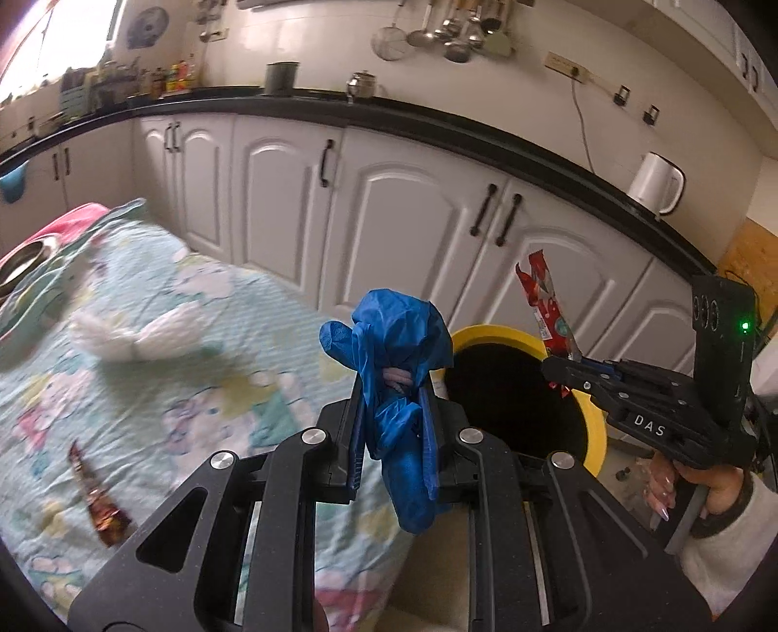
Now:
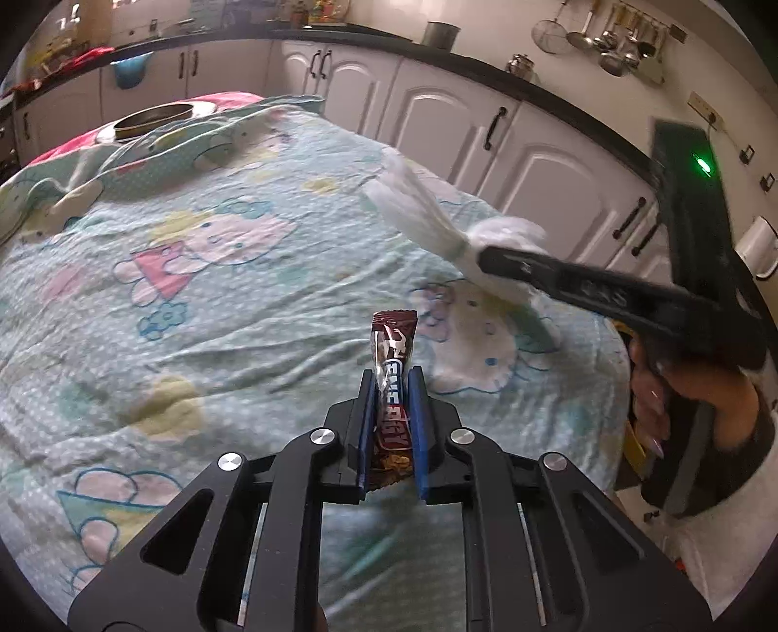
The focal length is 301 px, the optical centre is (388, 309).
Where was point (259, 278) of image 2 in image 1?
[78, 426]
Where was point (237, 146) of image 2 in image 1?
[67, 292]
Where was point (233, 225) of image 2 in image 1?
[62, 383]
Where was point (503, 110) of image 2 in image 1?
[331, 141]
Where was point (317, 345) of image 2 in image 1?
[107, 473]
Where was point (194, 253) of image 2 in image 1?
[46, 411]
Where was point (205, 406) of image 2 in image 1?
[66, 516]
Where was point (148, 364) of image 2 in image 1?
[40, 494]
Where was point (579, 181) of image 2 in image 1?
[420, 190]
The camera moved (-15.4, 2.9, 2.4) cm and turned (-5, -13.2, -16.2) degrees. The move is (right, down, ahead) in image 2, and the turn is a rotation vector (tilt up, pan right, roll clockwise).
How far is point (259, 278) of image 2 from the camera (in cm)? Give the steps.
Same point in image 1: (78, 426)
Lens distortion: too large to triangulate
Estimated depth ≈ 15.7 cm
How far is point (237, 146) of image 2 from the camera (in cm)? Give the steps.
Same point in image 1: (67, 292)
Lens distortion: too large to triangulate
Estimated depth ≈ 24.9 cm
